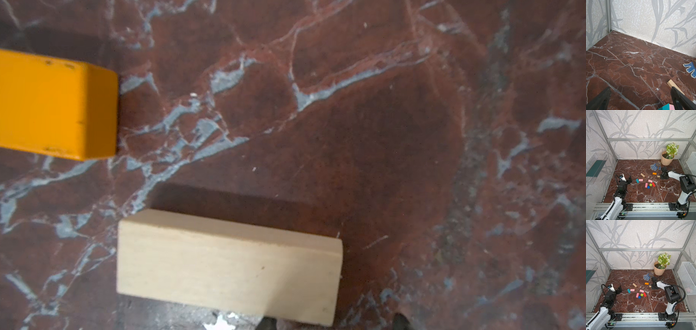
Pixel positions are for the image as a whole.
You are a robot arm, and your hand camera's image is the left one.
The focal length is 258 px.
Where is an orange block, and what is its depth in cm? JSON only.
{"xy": [43, 102], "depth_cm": 8.0}
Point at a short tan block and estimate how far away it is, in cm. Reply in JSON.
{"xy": [228, 263], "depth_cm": 8.6}
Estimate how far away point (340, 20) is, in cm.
8.9
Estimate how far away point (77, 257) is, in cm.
10.2
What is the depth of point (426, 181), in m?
0.10
